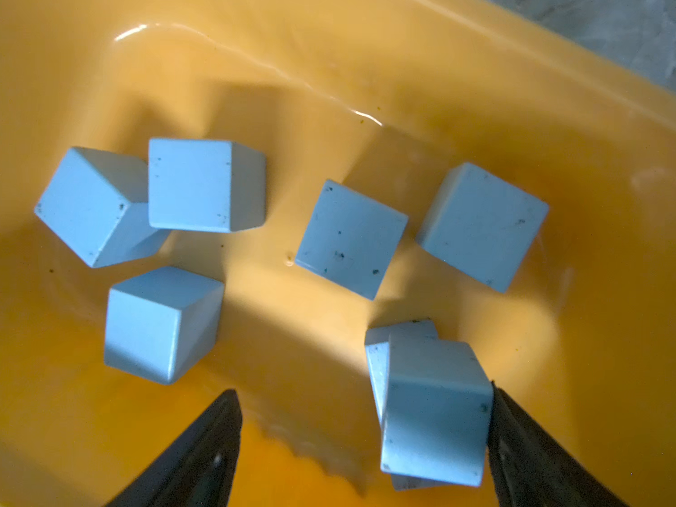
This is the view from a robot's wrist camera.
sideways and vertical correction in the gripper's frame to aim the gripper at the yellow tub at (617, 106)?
Go 0.056 meters to the right and 0.081 meters up.
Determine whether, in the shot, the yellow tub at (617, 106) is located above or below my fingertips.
In the shot, the yellow tub at (617, 106) is above the fingertips.
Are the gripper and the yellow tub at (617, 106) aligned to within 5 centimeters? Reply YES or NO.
NO
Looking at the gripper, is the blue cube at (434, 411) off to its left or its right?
Right, judging by the image.
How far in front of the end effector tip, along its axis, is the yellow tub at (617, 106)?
That'd be 0.009 meters.
